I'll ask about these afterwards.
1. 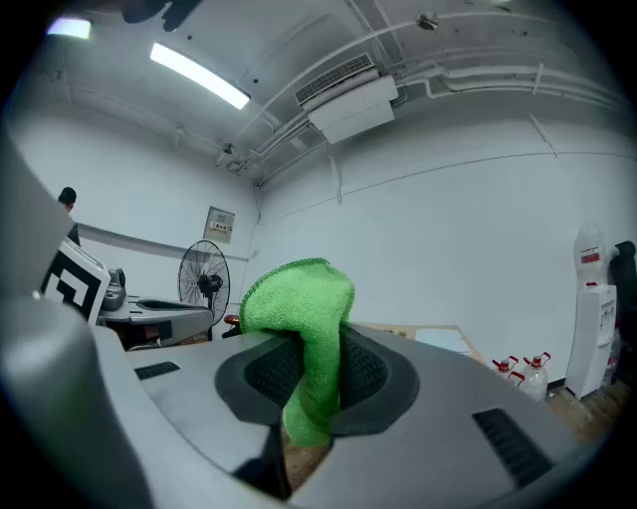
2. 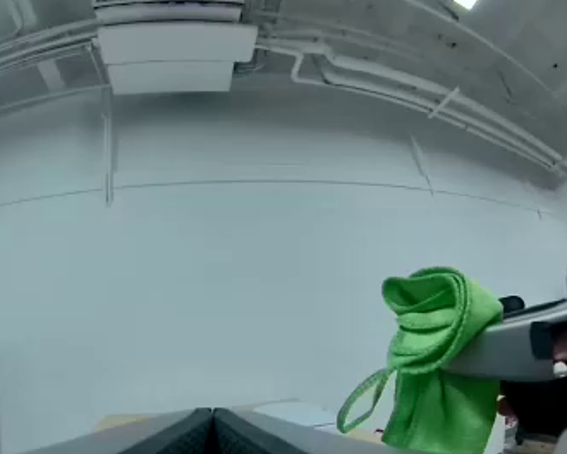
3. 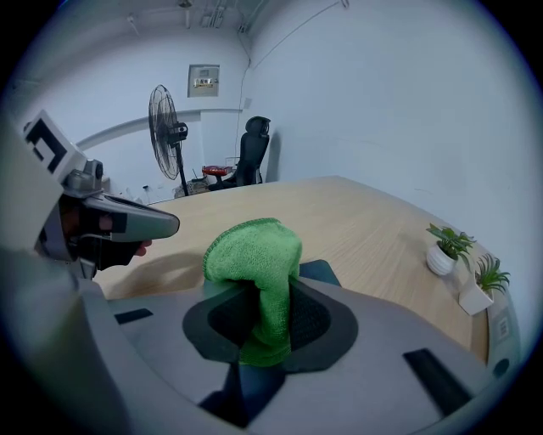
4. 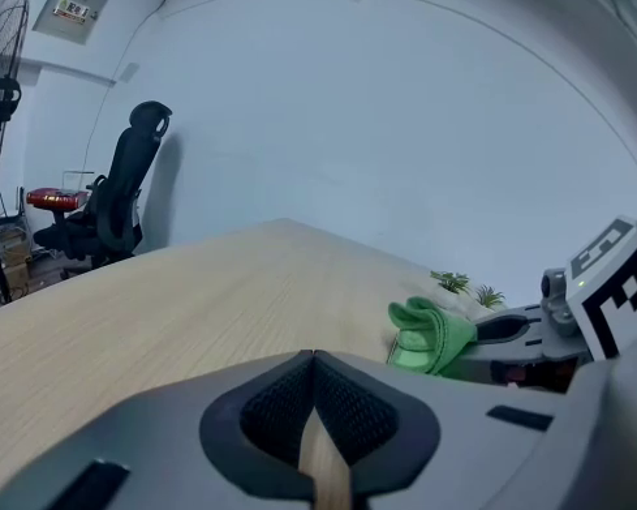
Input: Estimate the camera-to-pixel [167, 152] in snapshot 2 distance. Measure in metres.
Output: around 1.75 metres
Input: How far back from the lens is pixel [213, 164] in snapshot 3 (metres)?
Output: around 2.06 metres
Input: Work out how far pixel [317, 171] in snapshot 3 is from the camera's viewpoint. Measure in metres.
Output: around 0.95 metres
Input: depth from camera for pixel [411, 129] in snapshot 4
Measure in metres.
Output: around 0.74 metres
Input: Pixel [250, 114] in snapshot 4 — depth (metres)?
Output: around 0.85 metres
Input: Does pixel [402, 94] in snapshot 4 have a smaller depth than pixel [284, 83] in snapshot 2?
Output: yep
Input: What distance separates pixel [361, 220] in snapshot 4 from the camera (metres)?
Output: around 0.88 metres
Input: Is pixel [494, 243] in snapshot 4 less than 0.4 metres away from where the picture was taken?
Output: nope
